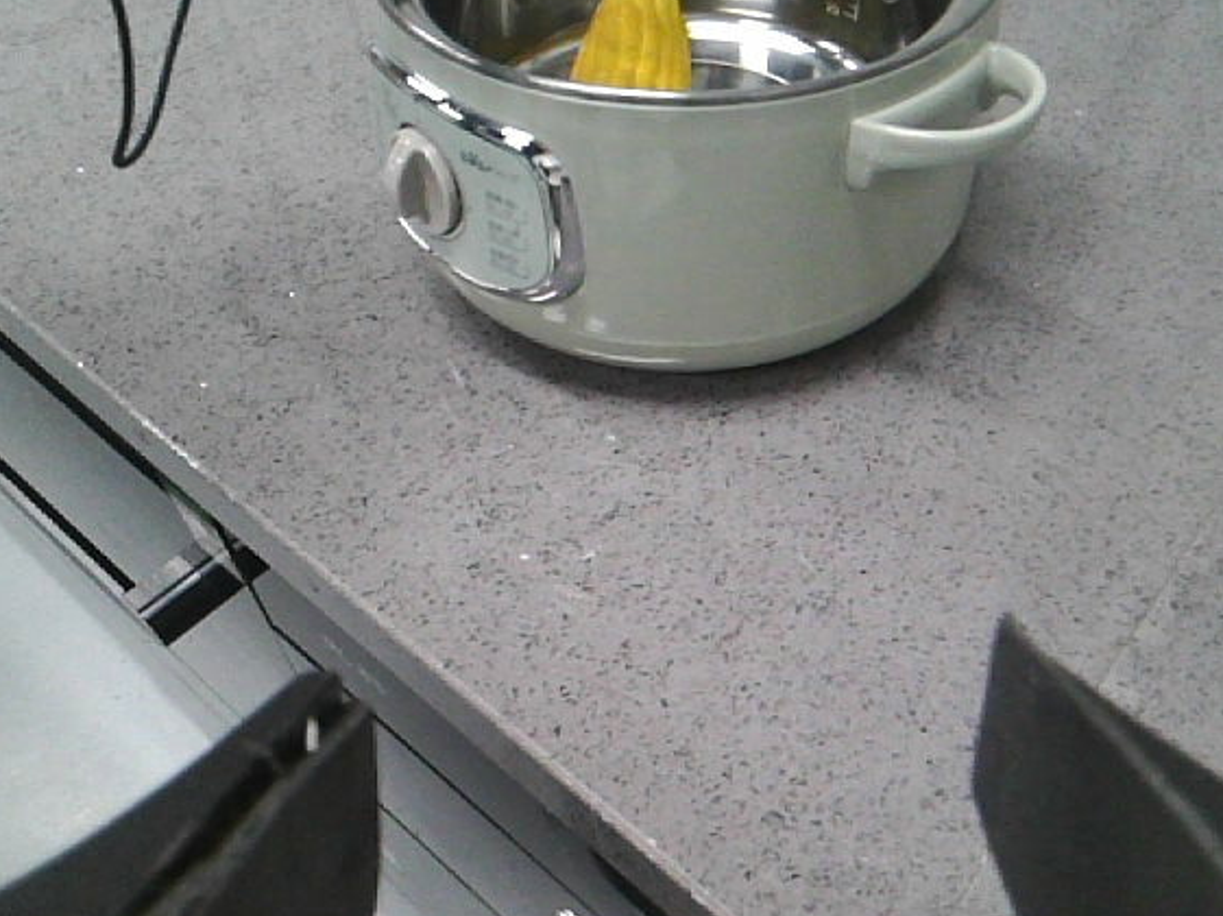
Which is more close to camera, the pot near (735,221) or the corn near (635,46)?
the pot
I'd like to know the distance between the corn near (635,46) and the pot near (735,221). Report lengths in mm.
116 mm
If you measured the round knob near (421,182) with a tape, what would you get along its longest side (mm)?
38 mm
